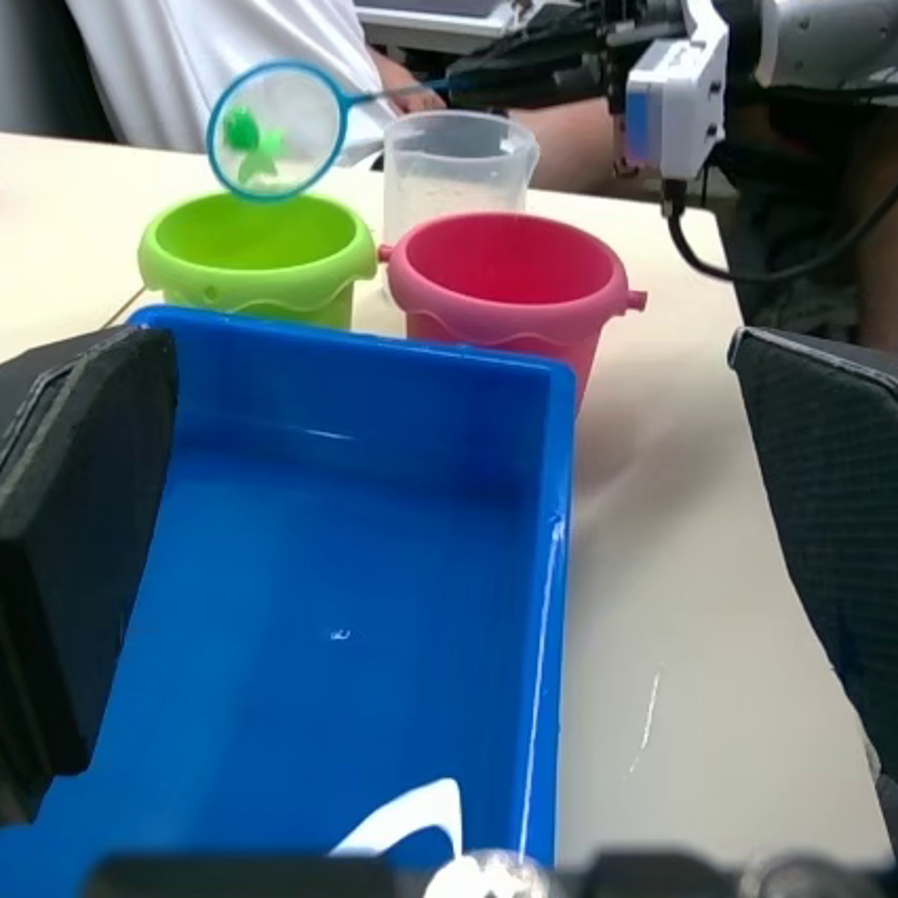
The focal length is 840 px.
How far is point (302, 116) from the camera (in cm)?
41.0
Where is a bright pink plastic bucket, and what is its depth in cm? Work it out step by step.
Pixel: (498, 281)
Endpoints: (399, 244), (602, 326)
Size in pixels = √((602 - 399)² + (326 - 244)²) = 219 px
Real size ≈ 10.2 cm
Depth = focal length × real size / size in pixels = 840 × 10.2 / 219 = 39.1 cm
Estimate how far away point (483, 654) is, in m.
0.29
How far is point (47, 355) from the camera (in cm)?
7.8
